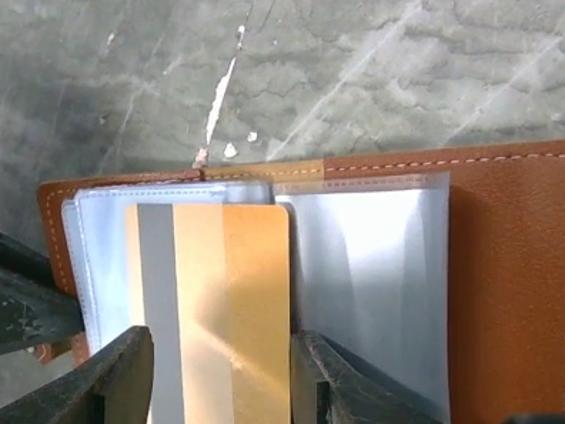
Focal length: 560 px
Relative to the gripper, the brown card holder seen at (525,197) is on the right.
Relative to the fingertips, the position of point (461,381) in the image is lower.
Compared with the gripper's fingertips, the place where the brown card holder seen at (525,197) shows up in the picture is higher.
